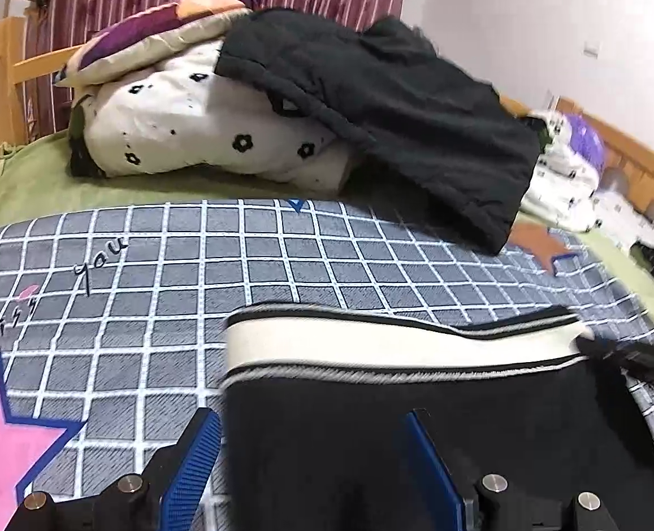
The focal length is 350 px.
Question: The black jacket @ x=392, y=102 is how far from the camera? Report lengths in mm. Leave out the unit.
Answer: 398

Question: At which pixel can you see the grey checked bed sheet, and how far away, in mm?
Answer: x=148, y=283, 288 mm

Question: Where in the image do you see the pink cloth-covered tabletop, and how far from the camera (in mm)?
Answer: Not visible

